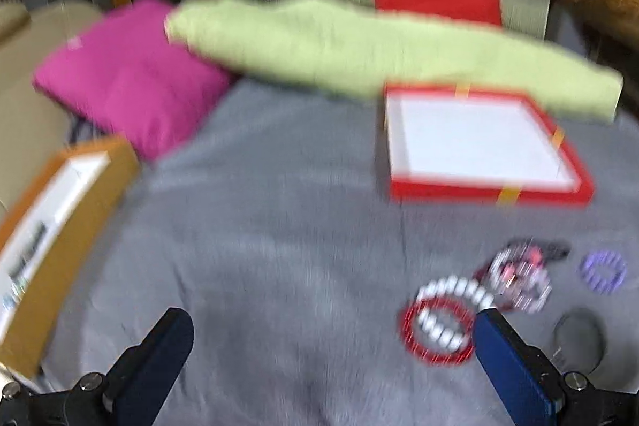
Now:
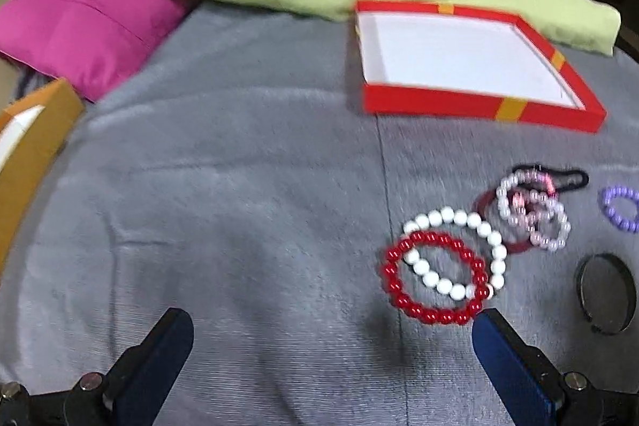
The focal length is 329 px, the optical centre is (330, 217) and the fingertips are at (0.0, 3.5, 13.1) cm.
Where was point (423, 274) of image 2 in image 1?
[430, 329]
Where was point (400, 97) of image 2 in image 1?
[420, 188]
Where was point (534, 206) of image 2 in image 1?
[521, 274]
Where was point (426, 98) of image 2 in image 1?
[440, 188]
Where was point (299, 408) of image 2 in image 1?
[334, 423]
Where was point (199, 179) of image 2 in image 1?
[259, 245]
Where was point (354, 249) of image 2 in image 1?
[379, 309]
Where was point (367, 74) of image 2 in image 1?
[393, 162]
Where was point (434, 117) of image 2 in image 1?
[447, 202]
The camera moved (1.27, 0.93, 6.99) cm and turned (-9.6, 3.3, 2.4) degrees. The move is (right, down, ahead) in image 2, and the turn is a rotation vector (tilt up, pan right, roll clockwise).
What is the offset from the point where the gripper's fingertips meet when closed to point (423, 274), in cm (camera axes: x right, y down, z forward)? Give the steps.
Same point in image 1: (430, 329)
Lens distortion: too large to triangulate
Depth by eye ~ 18.8 cm
Right of the camera ~ 5.6 cm
Down from the camera ~ 3.4 cm
Offset = (right, down, depth) - fingertips = (5.6, 3.4, 18.8) - (0.0, 3.5, 13.1) = (5.6, -0.1, 5.7) cm
Would closing now pinch that exact spot? no
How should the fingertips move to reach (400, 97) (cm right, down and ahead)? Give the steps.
Same point in image 1: (420, 188)
Lens distortion: too large to triangulate
Depth by eye ~ 26.2 cm
Right of the camera ~ 6.0 cm
Down from the camera ~ -10.2 cm
Offset = (right, down, depth) - fingertips = (6.0, -10.2, 26.2) - (0.0, 3.5, 13.1) = (6.0, -13.7, 13.1) cm
Would closing now pinch that exact spot? no
